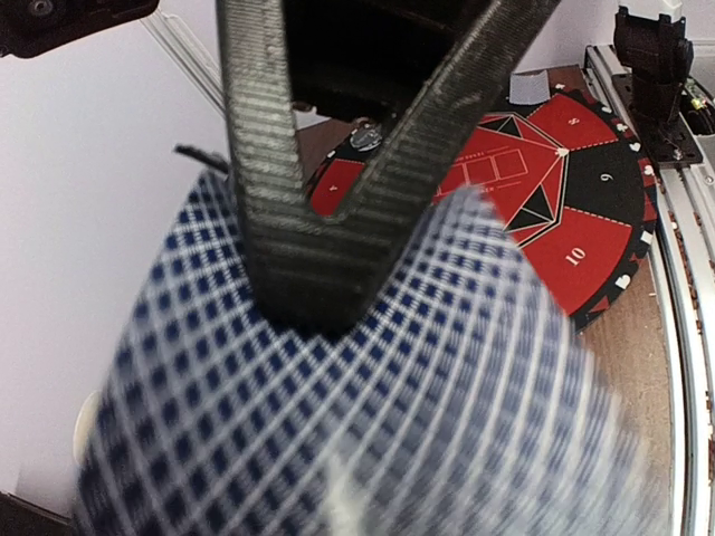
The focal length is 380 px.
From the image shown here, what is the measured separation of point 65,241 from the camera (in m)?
0.449

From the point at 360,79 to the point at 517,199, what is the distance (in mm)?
342

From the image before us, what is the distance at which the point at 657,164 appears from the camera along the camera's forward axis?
1.050 feet

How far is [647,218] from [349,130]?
0.493 meters

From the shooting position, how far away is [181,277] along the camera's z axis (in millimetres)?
47

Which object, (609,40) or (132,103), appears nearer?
(609,40)

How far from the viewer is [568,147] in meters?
0.393

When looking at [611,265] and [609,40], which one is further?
[609,40]

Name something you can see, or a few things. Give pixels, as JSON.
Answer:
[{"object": "deck", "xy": [368, 424]}]

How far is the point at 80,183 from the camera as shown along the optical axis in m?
0.472

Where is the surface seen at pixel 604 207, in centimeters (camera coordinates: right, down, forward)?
(24.5, -7.5, 33.3)

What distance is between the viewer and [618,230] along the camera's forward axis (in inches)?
12.36

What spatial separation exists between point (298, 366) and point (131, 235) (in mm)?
654

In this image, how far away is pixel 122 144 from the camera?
1.765ft

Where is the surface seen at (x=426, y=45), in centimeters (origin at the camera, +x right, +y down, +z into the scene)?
(1.5, -6.2, 8.6)

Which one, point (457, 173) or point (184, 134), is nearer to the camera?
point (457, 173)

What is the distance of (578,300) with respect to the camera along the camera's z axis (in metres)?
0.301

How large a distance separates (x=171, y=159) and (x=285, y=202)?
730 mm
